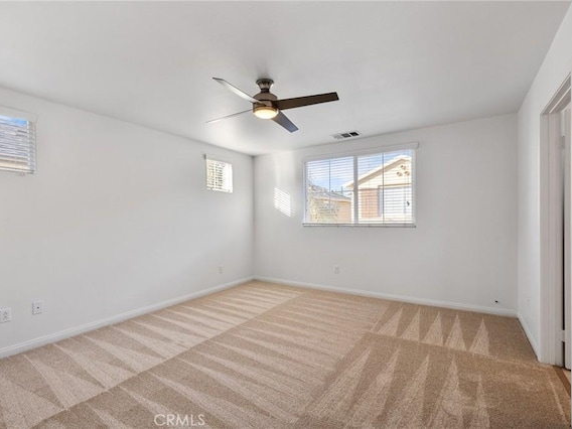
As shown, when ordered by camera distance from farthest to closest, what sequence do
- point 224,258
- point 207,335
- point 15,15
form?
1. point 224,258
2. point 207,335
3. point 15,15

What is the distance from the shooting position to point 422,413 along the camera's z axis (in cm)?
184

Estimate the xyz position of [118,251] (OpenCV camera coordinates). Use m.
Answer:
(-2.08, 0.46, 3.60)

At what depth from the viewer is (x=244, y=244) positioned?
5.57m

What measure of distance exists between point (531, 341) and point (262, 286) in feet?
12.2

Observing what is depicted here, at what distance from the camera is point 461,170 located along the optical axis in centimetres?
385

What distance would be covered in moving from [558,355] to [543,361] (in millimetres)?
117

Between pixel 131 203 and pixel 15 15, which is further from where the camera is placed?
pixel 131 203

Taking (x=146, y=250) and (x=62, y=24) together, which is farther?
(x=146, y=250)

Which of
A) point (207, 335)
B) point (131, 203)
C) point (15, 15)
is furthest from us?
point (131, 203)

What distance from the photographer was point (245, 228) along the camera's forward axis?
559 centimetres

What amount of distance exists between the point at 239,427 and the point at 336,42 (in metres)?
2.62

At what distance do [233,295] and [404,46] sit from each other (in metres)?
4.01

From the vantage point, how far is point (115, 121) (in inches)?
141

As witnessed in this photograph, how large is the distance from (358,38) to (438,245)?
308cm

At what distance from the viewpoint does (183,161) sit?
443cm

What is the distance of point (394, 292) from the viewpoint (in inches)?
170

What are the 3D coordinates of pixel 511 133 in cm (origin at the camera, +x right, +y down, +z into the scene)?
(279, -100, 353)

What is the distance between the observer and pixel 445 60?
230 centimetres

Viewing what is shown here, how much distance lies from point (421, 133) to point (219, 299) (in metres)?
3.89

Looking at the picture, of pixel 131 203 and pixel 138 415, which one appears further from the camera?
pixel 131 203

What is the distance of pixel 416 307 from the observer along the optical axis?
396cm

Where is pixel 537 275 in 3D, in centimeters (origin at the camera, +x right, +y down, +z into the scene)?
(225, 55, 255)
